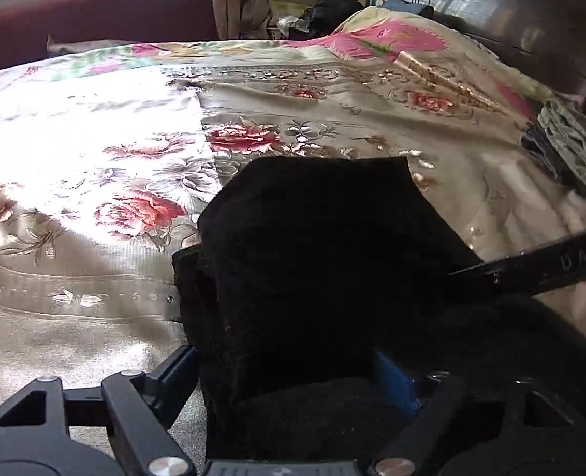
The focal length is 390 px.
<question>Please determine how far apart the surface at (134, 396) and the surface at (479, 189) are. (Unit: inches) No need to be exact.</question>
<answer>16 inches</answer>
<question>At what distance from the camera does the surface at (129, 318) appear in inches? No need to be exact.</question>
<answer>8 inches</answer>
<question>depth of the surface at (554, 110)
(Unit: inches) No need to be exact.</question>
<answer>19 inches</answer>
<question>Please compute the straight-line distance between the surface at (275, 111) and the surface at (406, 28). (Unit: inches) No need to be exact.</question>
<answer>27 inches</answer>
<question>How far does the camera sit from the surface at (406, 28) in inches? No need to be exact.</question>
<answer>38 inches</answer>
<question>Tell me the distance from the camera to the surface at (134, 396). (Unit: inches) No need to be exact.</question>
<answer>3 inches</answer>
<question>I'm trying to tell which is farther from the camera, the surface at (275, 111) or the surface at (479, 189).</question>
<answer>the surface at (275, 111)</answer>
